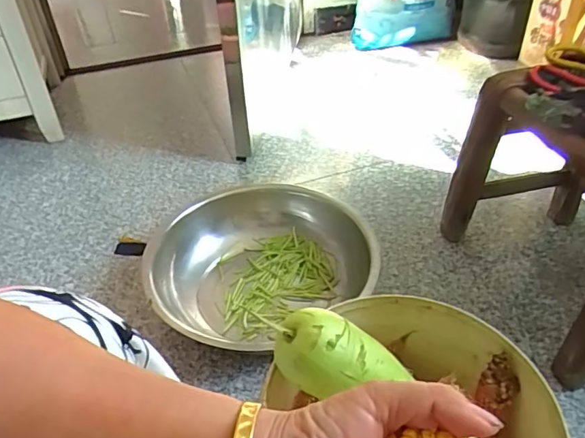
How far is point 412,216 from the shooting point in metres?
1.054

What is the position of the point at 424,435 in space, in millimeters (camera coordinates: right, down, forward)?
(59, 97, 228)

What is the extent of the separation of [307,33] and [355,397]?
184.8cm

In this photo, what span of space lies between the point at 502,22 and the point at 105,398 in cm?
190.9

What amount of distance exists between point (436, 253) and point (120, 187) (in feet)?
2.302

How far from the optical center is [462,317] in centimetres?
51.8

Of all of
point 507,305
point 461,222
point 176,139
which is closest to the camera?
point 507,305

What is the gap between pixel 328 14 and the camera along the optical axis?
1.877m

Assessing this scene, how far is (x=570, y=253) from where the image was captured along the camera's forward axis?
0.960 m

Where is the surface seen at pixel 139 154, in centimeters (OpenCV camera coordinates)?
(-37.8, -15.8, 125.7)

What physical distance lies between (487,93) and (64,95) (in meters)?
1.284

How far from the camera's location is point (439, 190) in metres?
1.127

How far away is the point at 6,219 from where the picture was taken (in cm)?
106.9

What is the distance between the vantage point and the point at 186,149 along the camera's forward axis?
1318 mm

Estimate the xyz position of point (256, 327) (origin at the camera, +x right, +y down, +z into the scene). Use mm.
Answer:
(-59, 177, 833)

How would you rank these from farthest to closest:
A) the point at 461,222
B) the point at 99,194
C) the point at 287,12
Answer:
1. the point at 287,12
2. the point at 99,194
3. the point at 461,222

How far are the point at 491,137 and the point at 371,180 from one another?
0.318m

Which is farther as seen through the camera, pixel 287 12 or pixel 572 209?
pixel 287 12

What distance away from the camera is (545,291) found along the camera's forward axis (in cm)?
88.4

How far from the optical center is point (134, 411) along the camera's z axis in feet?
0.771

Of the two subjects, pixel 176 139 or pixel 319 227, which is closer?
pixel 319 227

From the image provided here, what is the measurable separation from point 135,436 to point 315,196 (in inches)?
29.88
